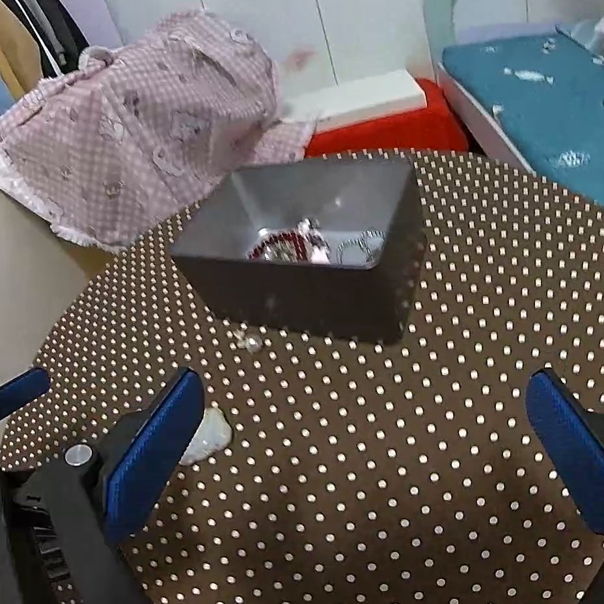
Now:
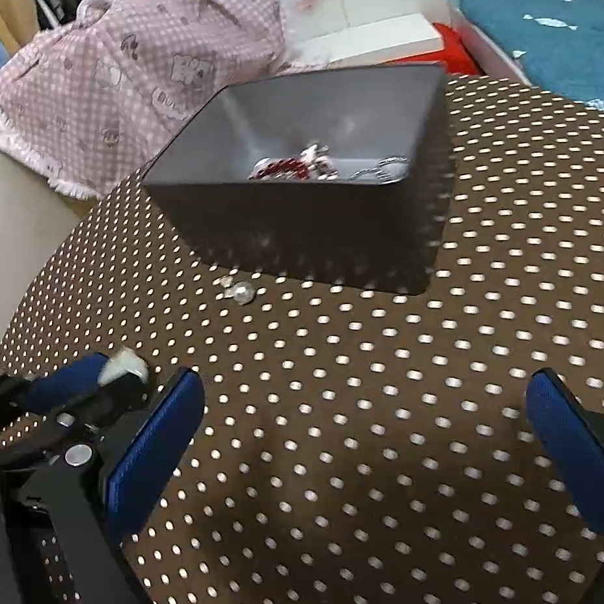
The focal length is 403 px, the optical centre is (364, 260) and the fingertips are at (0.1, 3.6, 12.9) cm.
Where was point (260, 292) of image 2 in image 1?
[267, 343]
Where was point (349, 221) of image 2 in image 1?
[339, 290]
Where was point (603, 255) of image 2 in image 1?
[550, 314]
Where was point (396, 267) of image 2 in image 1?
[375, 324]
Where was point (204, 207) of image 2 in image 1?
[221, 276]
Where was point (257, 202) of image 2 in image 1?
[266, 275]
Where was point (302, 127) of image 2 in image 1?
[298, 203]
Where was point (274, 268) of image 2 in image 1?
[278, 324]
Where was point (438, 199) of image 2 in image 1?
[410, 267]
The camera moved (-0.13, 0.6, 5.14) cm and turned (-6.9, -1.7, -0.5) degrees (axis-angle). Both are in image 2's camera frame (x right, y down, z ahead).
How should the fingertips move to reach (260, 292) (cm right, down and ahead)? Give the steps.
In image 1: (267, 343)
Lens distortion: too large to triangulate
Estimated depth ~ 20.5 cm
Right of the camera = (x - centre x) * depth / focal length = (260 - 364) * 20.5 / 403 = -5.3 cm
Down from the camera = (y - centre y) * depth / focal length = (292 - 260) * 20.5 / 403 = 1.6 cm
From the fingertips = (right, down, depth) - fingertips = (-5.3, 1.6, 20.5) - (0.1, 3.6, 12.9) = (-5.4, -2.0, 7.6) cm
Between the fingers? no
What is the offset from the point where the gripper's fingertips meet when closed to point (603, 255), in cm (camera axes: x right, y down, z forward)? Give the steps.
In image 1: (550, 314)
Lens distortion: too large to triangulate
Estimated depth ~ 16.8 cm
Right of the camera ~ 11.4 cm
Down from the camera ~ -0.2 cm
From the fingertips = (right, down, depth) - fingertips = (11.4, -0.2, 16.8) - (0.1, 3.6, 12.9) = (11.3, -3.8, 3.9) cm
Between the fingers? no
